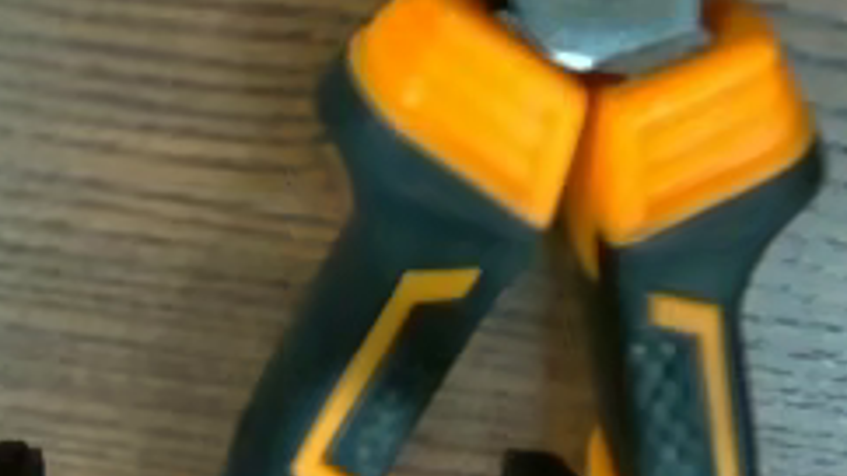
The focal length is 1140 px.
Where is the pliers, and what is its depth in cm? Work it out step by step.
Position in the image: (558, 85)
Endpoints: (339, 58), (813, 135)
Size in the image = sqrt((813 - 339)^2 + (135 - 58)^2) = 480 px
Physical size: about 4.0 cm
Depth = focal length * physical size / size in the image = 1140 * 4.0 / 480 = 9.5 cm
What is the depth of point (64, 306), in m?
0.126
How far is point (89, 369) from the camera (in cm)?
13.0
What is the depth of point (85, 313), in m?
0.127
